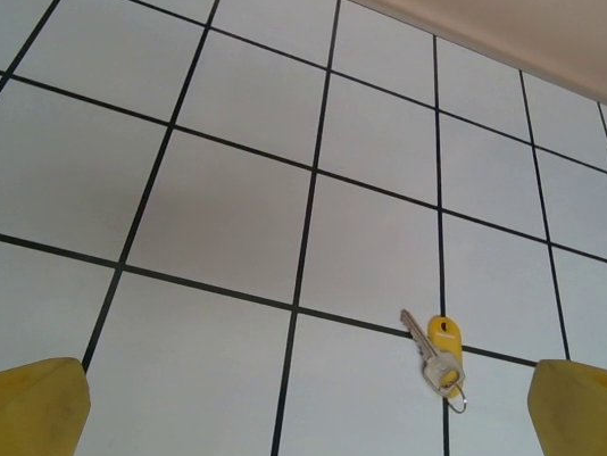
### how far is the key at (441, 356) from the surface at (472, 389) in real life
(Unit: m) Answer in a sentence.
That's roughly 0.028 m.

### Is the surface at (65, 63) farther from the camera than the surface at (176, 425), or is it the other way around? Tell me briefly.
the surface at (65, 63)

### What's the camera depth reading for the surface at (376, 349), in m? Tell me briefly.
Maybe 0.269 m.

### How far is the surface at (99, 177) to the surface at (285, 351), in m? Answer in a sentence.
The distance is about 0.146 m.

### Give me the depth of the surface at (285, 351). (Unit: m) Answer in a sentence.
It's 0.251 m away.

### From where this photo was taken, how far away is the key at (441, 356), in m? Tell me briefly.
Depth: 0.277 m.

